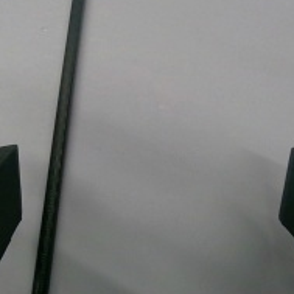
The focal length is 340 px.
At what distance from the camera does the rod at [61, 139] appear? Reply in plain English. Roughly 12.6 centimeters from the viewpoint.
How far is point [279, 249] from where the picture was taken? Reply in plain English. The depth is 12.1 centimeters.
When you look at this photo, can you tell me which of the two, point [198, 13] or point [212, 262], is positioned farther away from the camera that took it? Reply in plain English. Point [198, 13], I'd say.
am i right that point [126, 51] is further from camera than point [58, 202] yes
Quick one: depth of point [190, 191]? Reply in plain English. I'd say 12.5 centimeters.
